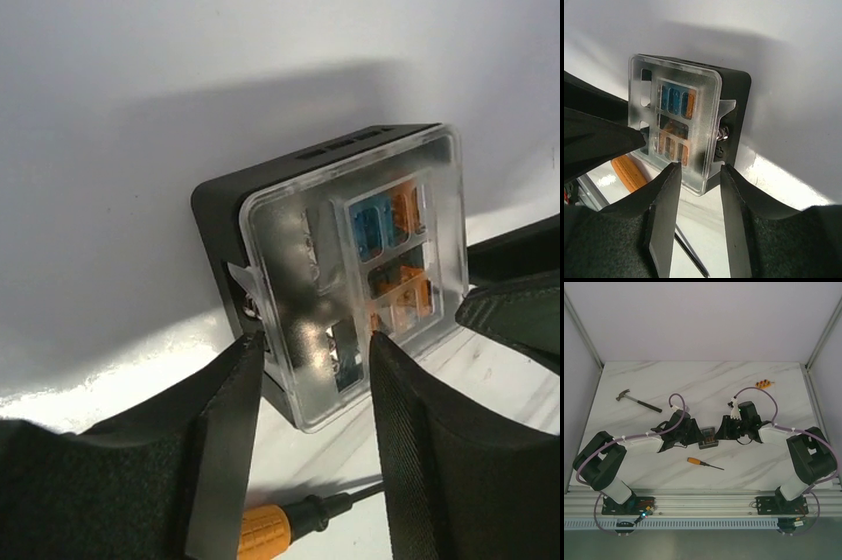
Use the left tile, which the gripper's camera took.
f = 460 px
What's the spacing between the jaw tips and the fuse box seen at x=339, y=233? (in centimetres) Tell me briefly.
Answer: The separation between the fingertips and the fuse box seen at x=339, y=233 measures 3.6 cm.
left or right for the screwdriver seen at x=263, y=531
Tell me briefly.
Answer: To bring the tool in line with the screwdriver seen at x=263, y=531, nudge it left.
